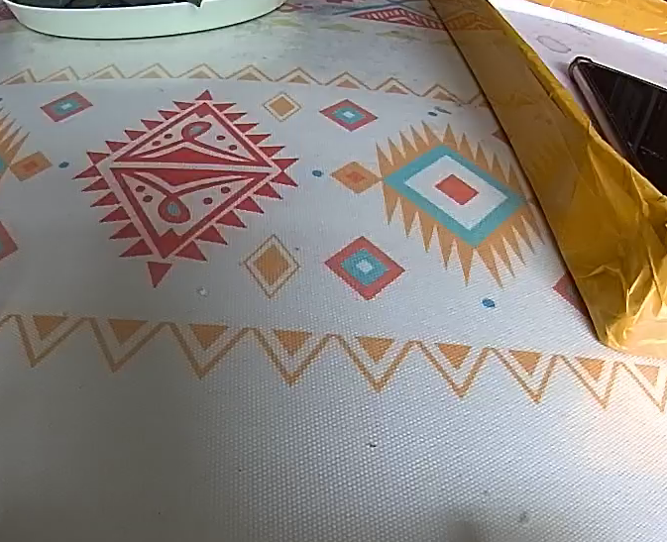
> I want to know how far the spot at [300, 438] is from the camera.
About 13.1 centimetres.
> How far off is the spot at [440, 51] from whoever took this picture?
About 30.6 centimetres.
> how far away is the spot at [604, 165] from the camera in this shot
About 16.0 centimetres.
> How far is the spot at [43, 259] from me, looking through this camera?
About 16.1 centimetres.
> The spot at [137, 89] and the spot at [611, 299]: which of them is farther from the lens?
The spot at [137, 89].
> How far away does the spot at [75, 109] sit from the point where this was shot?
About 22.5 centimetres.
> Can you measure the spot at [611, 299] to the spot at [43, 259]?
About 16.1 centimetres.
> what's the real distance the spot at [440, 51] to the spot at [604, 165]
About 17.0 centimetres.
